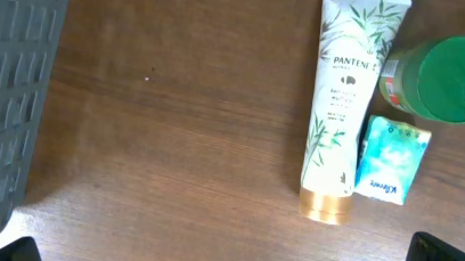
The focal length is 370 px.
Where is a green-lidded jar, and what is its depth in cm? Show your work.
Location: (442, 82)
Opposite edges: (442, 40), (442, 121)
Size in pixels = 121 - 40 = 81 px
True size ≈ 6.0 cm
Depth = focal length × true size / size in pixels = 370 × 6.0 / 81 = 27.4 cm
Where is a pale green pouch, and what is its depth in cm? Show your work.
Location: (397, 141)
Opposite edges: (379, 198), (401, 123)
Size in pixels = √((401 - 379)² + (198 - 123)²) = 78 px
True size ≈ 7.4 cm
Depth = focal length × true size / size in pixels = 370 × 7.4 / 78 = 35.1 cm
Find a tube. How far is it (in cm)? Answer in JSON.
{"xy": [364, 15], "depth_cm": 32.6}
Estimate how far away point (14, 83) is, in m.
0.288
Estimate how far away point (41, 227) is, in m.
0.396
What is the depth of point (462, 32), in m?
0.347
